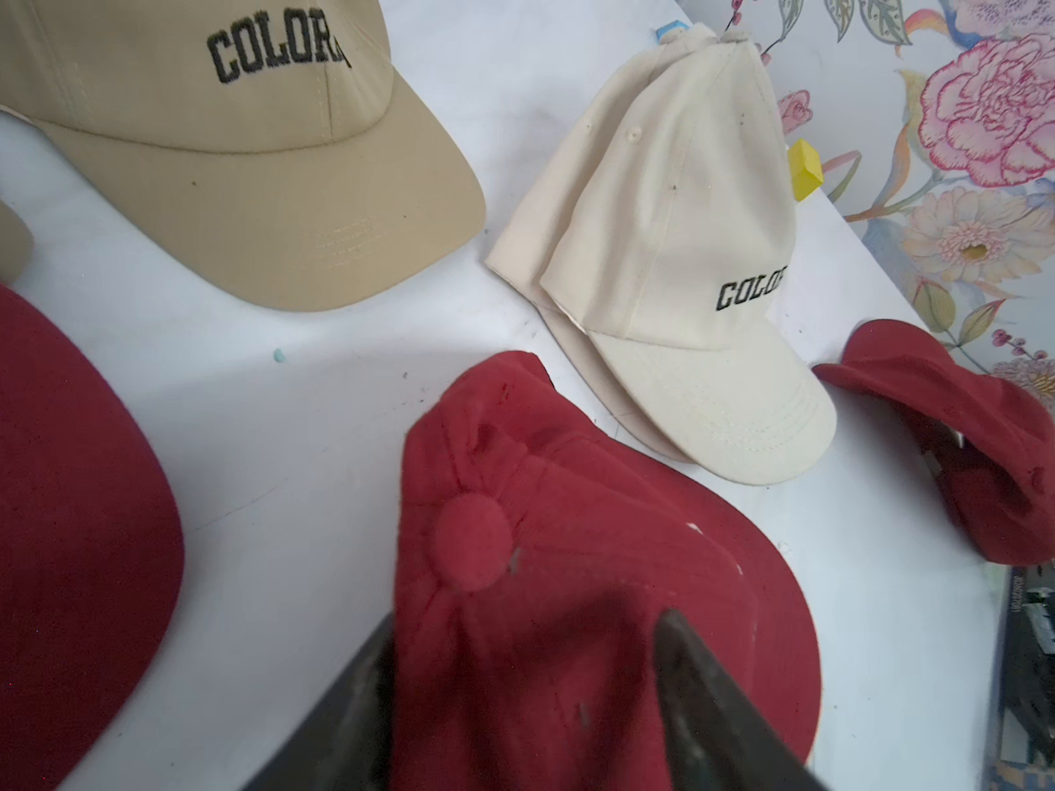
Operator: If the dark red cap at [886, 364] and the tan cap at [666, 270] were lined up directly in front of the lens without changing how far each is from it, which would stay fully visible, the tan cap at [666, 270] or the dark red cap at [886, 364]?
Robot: the tan cap
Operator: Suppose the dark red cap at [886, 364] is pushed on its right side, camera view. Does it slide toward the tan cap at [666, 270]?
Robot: yes
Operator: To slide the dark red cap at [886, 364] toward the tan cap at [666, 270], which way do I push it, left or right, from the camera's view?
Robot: left
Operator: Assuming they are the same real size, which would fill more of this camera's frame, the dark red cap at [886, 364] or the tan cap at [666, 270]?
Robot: the tan cap
